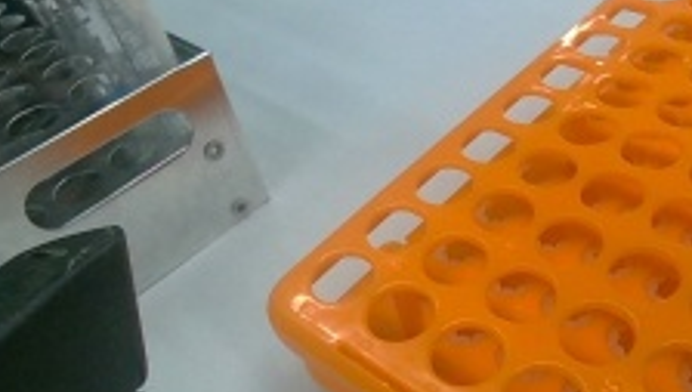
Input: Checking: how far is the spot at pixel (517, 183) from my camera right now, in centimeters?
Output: 19.8 centimeters.
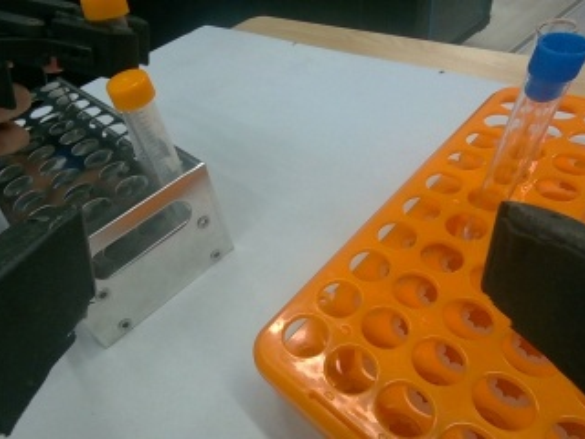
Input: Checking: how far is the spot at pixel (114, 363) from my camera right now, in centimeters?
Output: 21.9 centimeters.
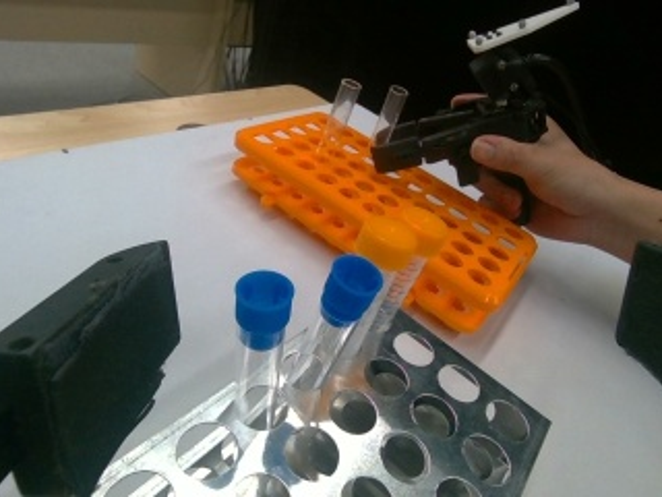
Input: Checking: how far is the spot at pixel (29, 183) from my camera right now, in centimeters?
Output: 32.5 centimeters.
